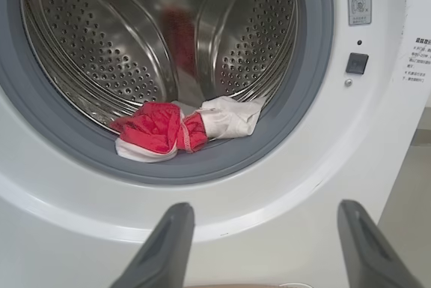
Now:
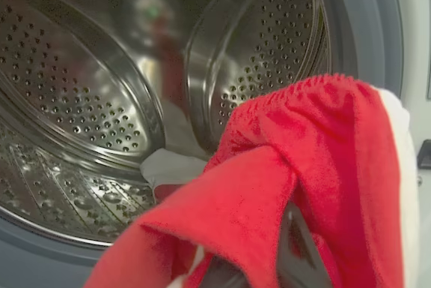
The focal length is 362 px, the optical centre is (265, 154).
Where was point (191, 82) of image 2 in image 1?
[200, 45]
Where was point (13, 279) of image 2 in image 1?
[94, 143]
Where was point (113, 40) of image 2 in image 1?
[142, 11]
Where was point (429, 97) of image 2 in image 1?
[350, 24]
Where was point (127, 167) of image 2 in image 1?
hidden
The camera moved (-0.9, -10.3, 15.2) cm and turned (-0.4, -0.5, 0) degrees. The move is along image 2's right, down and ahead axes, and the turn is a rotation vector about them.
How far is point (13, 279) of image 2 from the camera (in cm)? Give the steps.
In image 1: (94, 143)
Lens distortion: too large to triangulate
Depth by eye ≈ 25.0 cm
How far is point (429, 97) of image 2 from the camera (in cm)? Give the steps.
In image 1: (350, 24)
Lens distortion: small
With the camera's turn undone = (350, 24) rotated by (0.4, 0.5, 0) degrees = (354, 21)
Parallax in y = 21 - 97 = -76 px
Pixels from centre = 21 - 154 = -133 px
Depth = (focal length * move down - pixels from centre * move ahead) / parallax = (362 * (-10.3) - (-133) * 15.2) / (-76) = (-3728.6 - (-2021.6)) / (-76) = -1707 / (-76) = 22.5 cm
